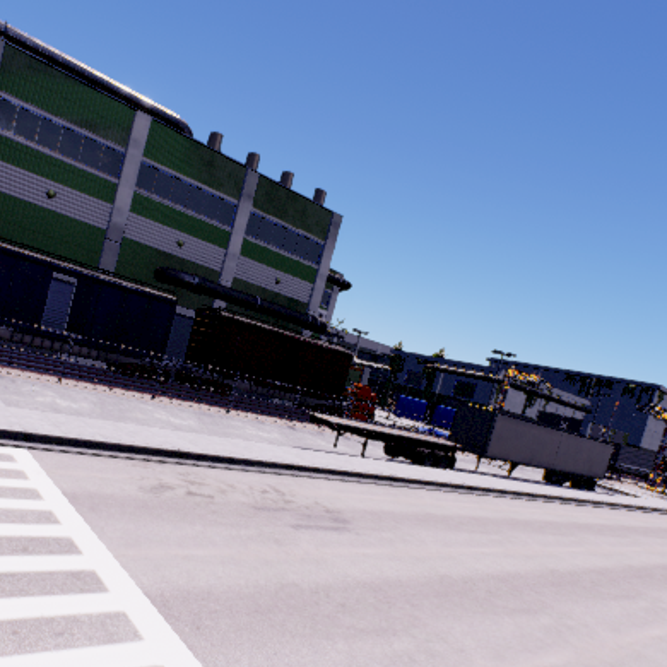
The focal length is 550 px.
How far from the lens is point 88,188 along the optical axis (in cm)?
3020

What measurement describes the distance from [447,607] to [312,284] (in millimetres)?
34169

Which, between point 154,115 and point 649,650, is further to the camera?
point 154,115

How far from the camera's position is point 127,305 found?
2719cm

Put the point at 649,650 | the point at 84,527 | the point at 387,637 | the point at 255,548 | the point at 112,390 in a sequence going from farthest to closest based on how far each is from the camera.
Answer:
the point at 112,390
the point at 649,650
the point at 255,548
the point at 84,527
the point at 387,637

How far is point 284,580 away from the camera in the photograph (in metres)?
8.07

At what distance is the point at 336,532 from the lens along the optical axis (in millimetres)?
11551

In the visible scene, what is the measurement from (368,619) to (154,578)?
3095 mm

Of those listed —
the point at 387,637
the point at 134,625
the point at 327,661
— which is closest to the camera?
the point at 134,625

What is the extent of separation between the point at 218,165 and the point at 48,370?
59.7ft

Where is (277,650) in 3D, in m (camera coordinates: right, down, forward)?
(-0.65, 3.68, 5.95)

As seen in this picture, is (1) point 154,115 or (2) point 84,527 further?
(1) point 154,115

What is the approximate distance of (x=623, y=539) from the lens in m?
22.3

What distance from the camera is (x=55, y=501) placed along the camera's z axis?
8456mm

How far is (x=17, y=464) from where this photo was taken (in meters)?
9.83

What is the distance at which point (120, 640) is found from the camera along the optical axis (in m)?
5.16

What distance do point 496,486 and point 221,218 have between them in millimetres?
23350

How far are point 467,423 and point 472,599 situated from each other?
2417 centimetres

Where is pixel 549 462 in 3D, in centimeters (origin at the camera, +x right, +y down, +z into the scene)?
(1371, 855, 3687)

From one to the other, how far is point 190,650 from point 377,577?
4776 mm

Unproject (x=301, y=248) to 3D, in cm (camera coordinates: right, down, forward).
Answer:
(-258, -603, 4112)

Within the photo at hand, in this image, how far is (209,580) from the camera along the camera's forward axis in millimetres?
7253
